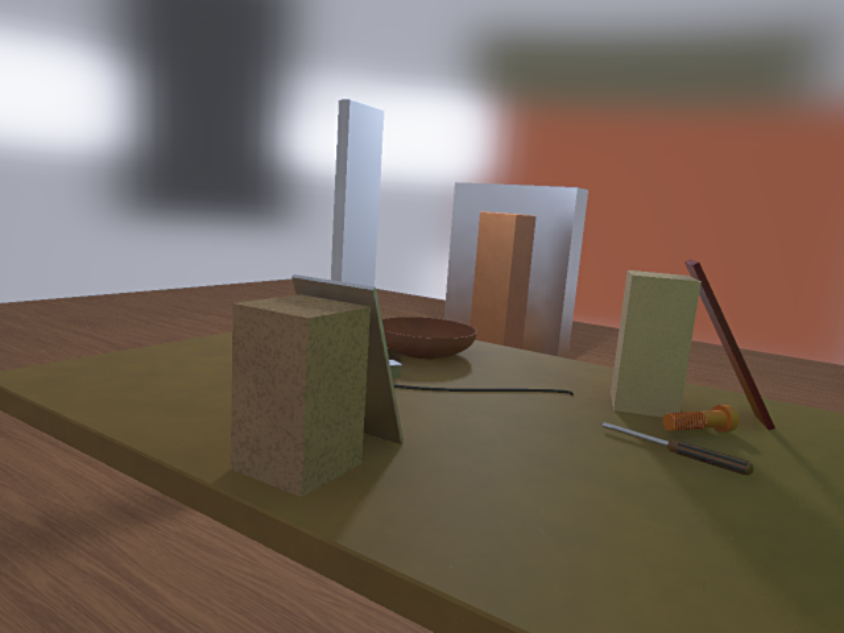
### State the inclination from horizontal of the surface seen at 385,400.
68°

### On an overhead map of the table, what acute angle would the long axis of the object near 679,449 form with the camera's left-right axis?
41°

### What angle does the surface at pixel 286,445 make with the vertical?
0°

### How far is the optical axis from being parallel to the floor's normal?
80°

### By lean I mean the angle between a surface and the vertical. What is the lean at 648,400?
0°

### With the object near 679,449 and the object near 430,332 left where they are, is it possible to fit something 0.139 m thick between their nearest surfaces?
yes

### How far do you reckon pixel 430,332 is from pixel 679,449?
0.497 m

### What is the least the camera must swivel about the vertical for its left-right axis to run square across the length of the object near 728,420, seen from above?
70°

